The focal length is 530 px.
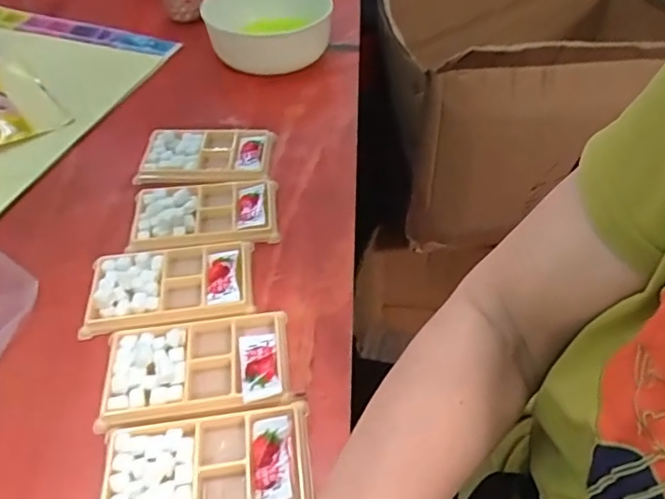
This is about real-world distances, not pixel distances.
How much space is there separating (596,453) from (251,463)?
0.217 m

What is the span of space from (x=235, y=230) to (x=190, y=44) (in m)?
0.384

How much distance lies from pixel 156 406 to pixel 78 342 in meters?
0.096

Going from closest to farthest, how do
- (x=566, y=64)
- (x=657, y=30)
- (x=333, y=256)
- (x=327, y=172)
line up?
1. (x=333, y=256)
2. (x=327, y=172)
3. (x=566, y=64)
4. (x=657, y=30)

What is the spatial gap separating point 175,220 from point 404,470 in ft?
1.053

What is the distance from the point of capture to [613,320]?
260 mm

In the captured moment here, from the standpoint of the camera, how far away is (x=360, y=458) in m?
0.288

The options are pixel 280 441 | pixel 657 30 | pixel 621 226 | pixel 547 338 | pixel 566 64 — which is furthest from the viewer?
pixel 657 30

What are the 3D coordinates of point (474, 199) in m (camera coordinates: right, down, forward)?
(0.231, -0.082, 0.849)

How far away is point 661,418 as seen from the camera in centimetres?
22.2

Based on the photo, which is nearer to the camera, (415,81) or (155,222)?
(155,222)

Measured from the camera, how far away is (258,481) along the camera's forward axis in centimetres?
36.0

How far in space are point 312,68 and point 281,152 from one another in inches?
6.53

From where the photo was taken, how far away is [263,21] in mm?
771

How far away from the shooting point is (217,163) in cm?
57.5

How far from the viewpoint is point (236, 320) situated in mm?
438

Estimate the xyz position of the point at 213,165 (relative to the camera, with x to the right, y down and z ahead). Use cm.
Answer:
(-12.7, -9.0, 56.9)

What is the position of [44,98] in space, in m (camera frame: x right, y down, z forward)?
(-0.343, -0.180, 0.641)

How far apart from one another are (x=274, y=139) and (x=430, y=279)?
2.383 ft

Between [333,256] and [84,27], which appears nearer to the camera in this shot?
[333,256]

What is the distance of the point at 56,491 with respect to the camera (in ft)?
1.215

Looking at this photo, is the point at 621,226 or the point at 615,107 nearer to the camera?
the point at 621,226

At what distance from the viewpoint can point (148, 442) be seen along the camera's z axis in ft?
1.233
